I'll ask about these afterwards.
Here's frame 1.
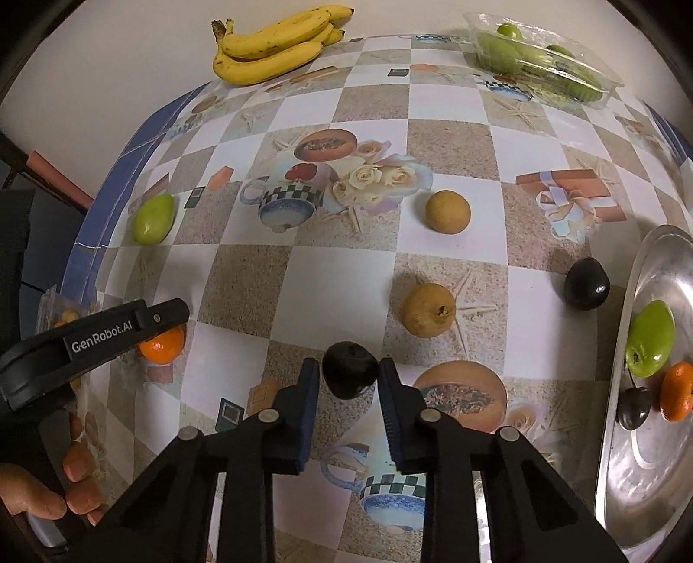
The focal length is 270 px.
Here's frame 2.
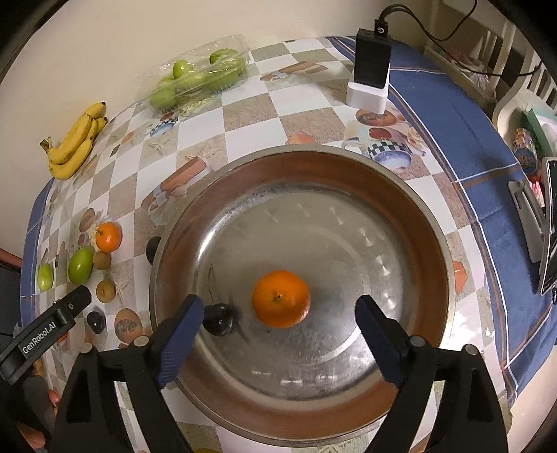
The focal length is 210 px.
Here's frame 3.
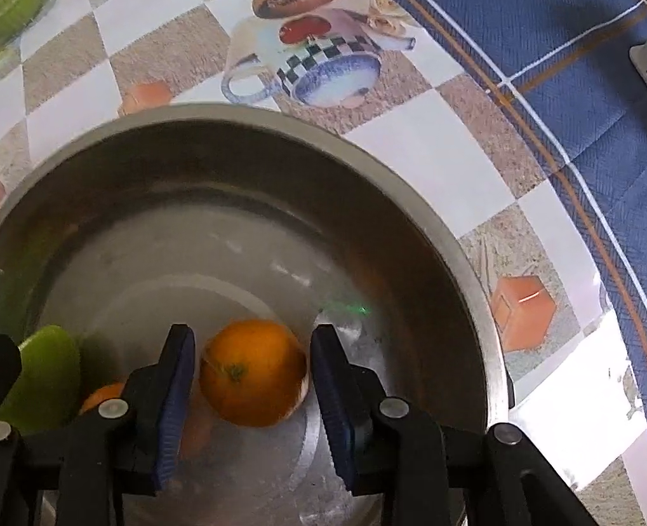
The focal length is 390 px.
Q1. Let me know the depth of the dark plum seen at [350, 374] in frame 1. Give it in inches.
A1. 4.5 inches

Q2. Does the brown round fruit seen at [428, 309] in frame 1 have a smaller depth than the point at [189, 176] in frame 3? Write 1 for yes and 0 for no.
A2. 1

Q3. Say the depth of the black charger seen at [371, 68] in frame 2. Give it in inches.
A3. 6.2 inches

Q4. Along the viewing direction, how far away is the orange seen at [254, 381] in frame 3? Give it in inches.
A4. 4.3 inches

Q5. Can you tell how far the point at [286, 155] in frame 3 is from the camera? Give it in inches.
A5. 5.2 inches

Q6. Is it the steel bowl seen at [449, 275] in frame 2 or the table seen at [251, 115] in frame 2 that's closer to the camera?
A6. the steel bowl

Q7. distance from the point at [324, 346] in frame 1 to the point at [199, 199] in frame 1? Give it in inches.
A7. 7.3 inches

